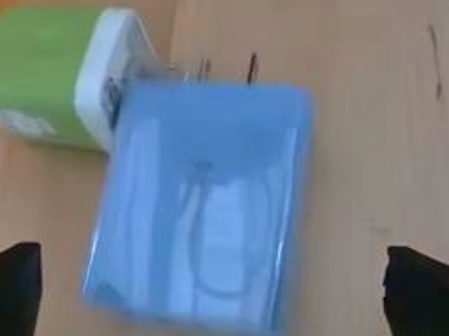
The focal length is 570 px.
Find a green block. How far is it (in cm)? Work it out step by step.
Location: (50, 76)
Edges: (51, 141), (78, 6)
Apparent span = √((78 − 51)² + (141 − 6)²) = 138 px
True span ≈ 3.7 cm
Depth = focal length × true span ÷ apparent span = 570 × 3.7 ÷ 138 = 15.3 cm
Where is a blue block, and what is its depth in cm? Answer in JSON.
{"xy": [201, 206], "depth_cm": 12.5}
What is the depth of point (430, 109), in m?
0.15
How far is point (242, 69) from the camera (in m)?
0.17
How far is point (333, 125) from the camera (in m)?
0.15
